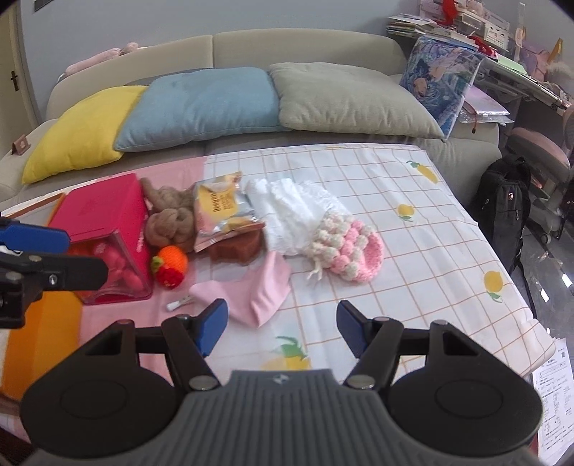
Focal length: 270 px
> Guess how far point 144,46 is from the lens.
96.9 cm
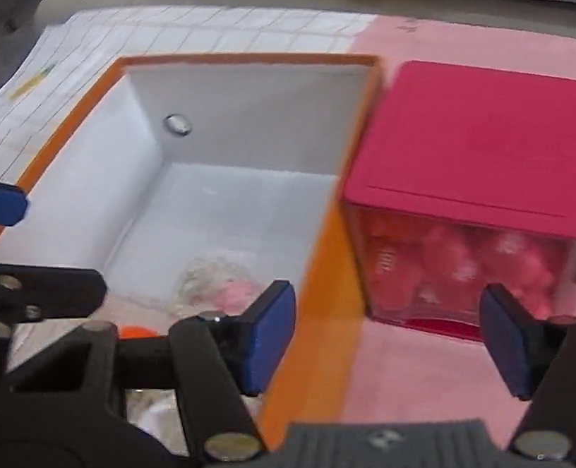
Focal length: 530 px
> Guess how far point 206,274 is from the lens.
28.5 cm
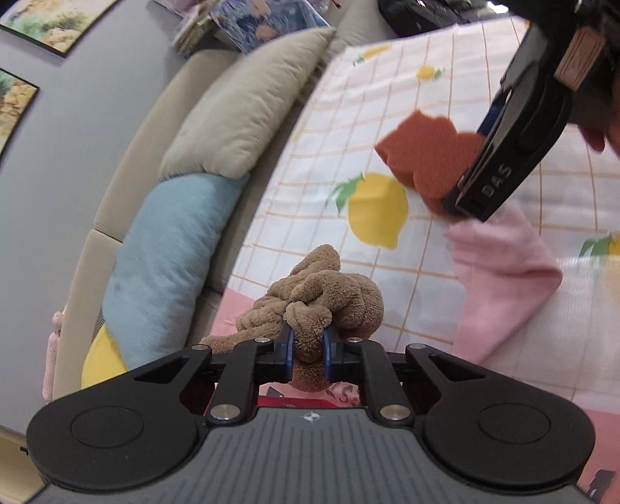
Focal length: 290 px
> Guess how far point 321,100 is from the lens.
43.5 cm
